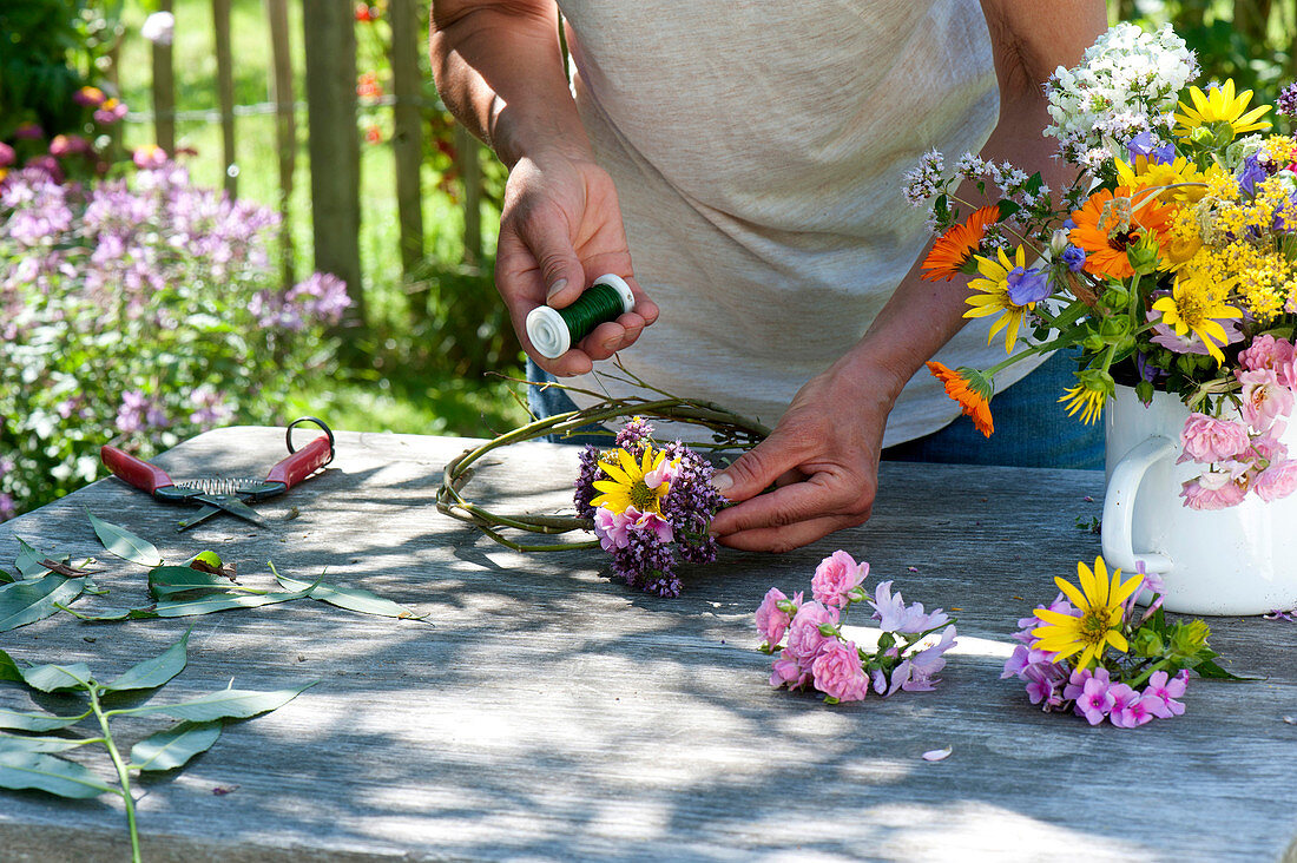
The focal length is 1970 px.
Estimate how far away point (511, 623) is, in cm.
115.4
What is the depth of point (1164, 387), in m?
1.094
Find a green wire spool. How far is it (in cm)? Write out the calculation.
Position in the image: (579, 316)
Edge pixels: (532, 343), (630, 287)
Span in pixels = √((630 - 532)² + (343 - 287)²) = 113 px
Actual span ≈ 7.1 cm
Depth = focal length × actual span / span in pixels = 1970 × 7.1 / 113 = 123.8 cm
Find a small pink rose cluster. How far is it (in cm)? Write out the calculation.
Position in the image: (842, 656)
Edge pixels: (756, 621), (946, 651)
Span in pixels = √((946 - 756)² + (651 - 621)²) = 192 px
Actual span ≈ 10.3 cm
Depth = focal length × actual span / span in pixels = 1970 × 10.3 / 192 = 105.7 cm
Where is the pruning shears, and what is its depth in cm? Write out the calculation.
Position in the image: (225, 487)
Edge pixels: (117, 476), (333, 459)
Span in pixels = √((333 - 117)² + (476 - 459)²) = 217 px
Actual span ≈ 15.1 cm
Depth = focal length × actual span / span in pixels = 1970 × 15.1 / 217 = 137.1 cm
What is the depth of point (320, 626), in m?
1.152
